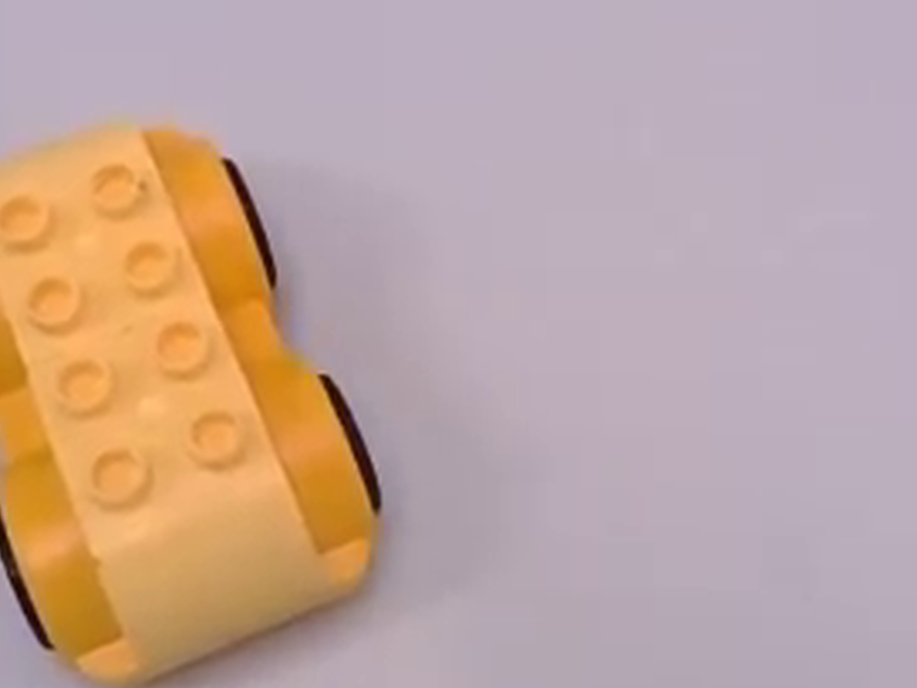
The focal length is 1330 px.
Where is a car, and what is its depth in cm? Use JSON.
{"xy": [143, 396], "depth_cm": 20.5}
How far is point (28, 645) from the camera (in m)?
0.23
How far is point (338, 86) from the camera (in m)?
0.28
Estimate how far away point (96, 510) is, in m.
0.20
